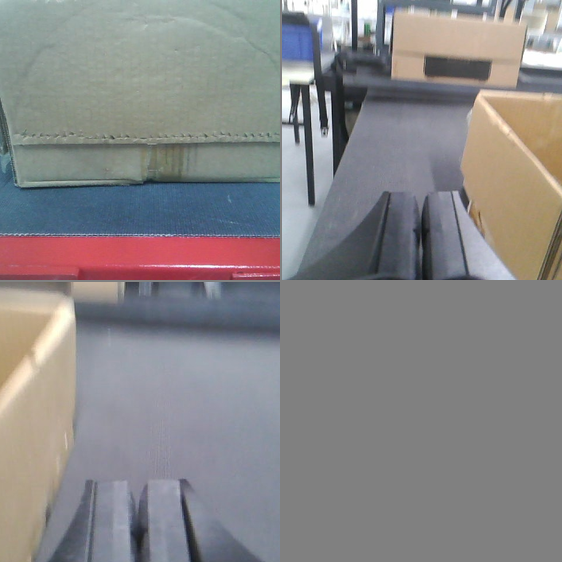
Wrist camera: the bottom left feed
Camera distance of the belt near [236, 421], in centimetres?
64.6 centimetres
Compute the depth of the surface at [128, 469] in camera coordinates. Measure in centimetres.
52.9 centimetres
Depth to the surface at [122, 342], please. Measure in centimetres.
91.1 centimetres
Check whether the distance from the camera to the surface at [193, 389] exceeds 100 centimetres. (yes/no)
no
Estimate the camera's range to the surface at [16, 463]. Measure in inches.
12.0 inches
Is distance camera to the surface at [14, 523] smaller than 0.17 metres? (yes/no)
no
